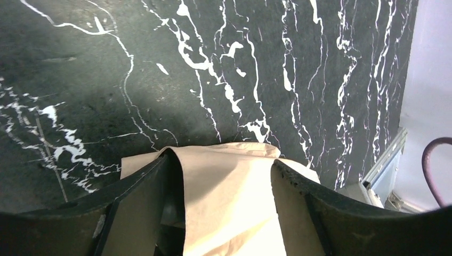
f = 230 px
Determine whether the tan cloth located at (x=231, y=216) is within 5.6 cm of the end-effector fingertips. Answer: yep
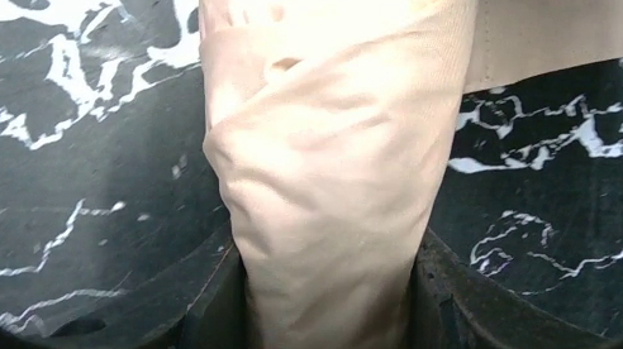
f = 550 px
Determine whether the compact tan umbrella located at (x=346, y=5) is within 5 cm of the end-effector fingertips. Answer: nope
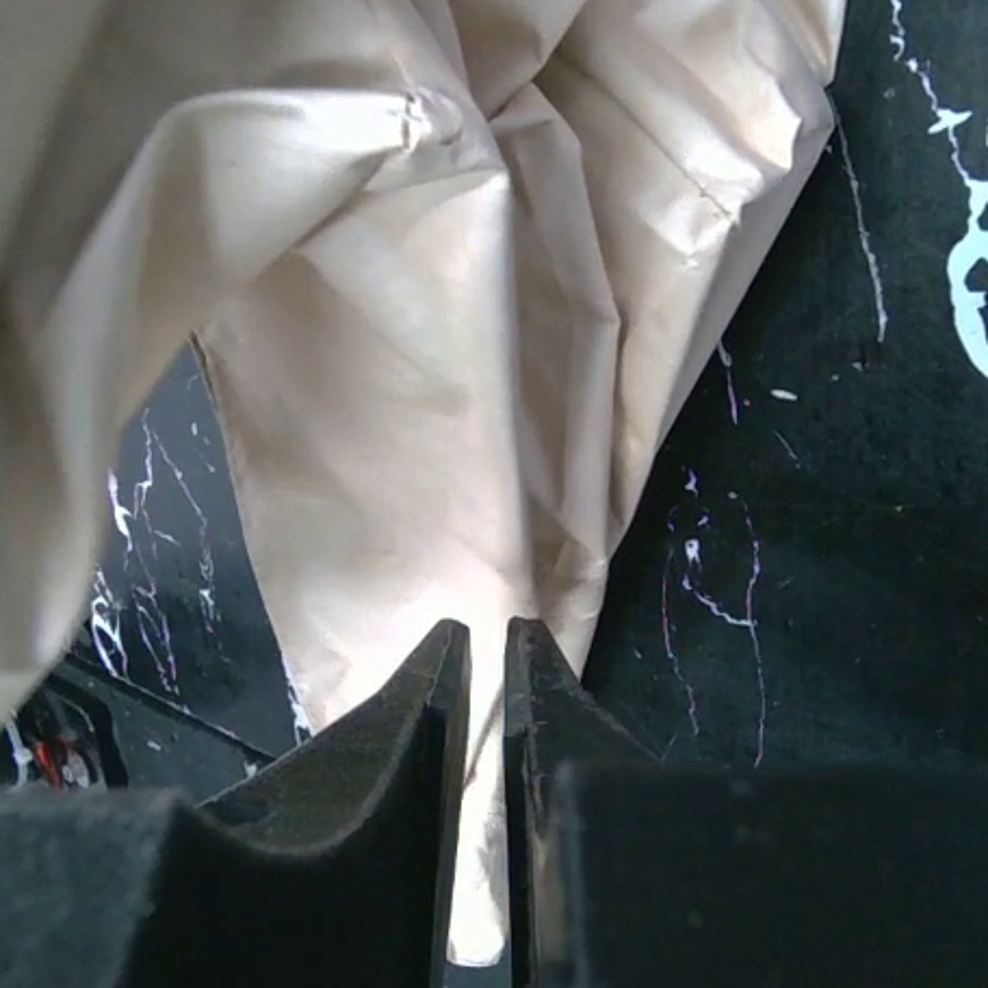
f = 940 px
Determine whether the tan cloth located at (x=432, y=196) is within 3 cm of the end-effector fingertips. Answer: nope
